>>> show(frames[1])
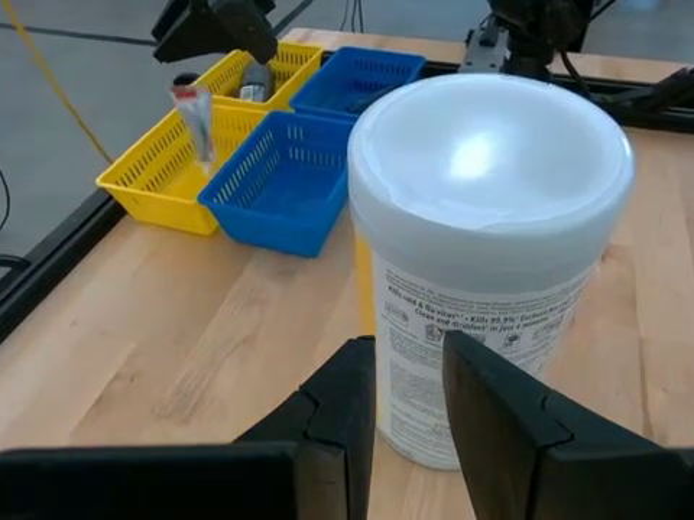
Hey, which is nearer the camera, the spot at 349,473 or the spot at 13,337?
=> It looks like the spot at 349,473 is nearer.
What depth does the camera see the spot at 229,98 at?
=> Approximately 0.512 metres.
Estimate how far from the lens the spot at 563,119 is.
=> Approximately 0.176 metres.
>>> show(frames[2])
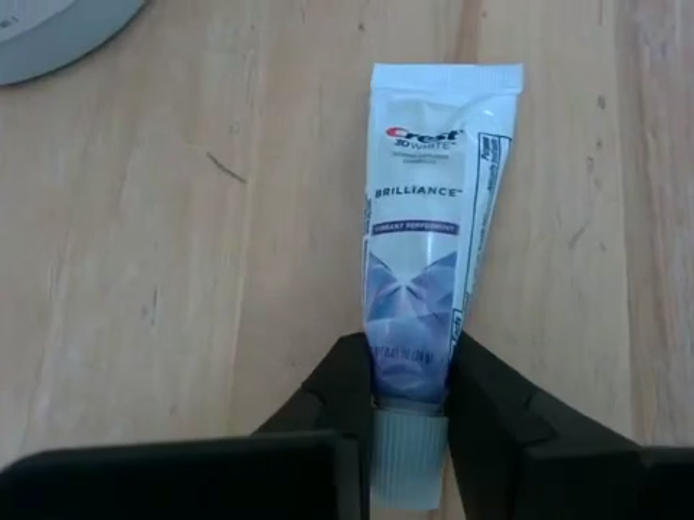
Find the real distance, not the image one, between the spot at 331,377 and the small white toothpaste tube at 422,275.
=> Straight line: 0.026 metres.
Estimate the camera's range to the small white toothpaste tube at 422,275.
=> About 0.090 metres.
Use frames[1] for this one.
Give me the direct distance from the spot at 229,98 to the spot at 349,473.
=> About 0.510 metres apart.
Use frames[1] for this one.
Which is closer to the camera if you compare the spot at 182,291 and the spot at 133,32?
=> The spot at 182,291 is nearer.
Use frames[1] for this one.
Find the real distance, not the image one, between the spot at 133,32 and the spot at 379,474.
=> About 3.341 metres apart.
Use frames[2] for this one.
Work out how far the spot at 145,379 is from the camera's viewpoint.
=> Somewhere near 0.098 metres.
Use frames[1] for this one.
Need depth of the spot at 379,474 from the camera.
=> Around 0.295 metres.
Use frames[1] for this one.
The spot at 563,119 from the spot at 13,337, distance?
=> Roughly 0.434 metres.
